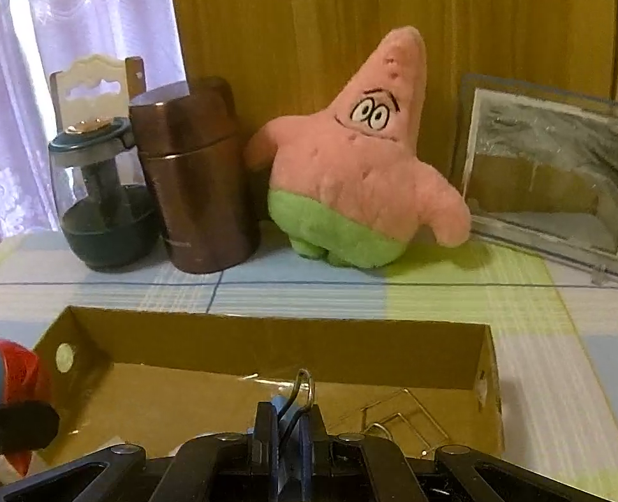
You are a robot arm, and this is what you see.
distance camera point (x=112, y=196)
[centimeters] 50.5 cm
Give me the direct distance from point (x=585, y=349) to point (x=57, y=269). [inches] 22.9 in
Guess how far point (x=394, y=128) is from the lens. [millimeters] 443 mm
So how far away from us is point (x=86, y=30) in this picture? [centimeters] 123.9 cm
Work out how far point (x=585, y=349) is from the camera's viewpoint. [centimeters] 35.0 cm
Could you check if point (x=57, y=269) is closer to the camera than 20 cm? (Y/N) N
